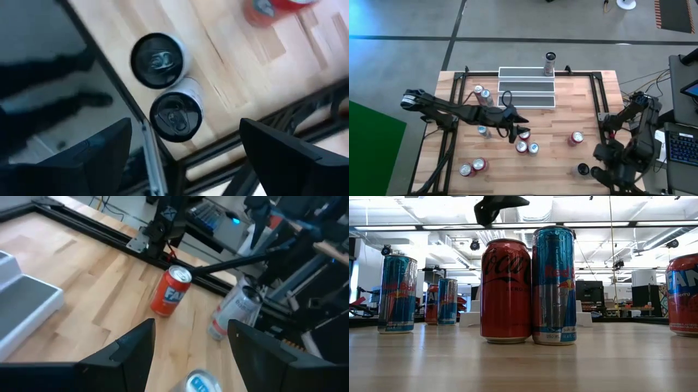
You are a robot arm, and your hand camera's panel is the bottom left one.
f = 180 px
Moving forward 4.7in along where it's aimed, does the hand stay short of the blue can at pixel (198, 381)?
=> No.
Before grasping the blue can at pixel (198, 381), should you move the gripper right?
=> Yes.
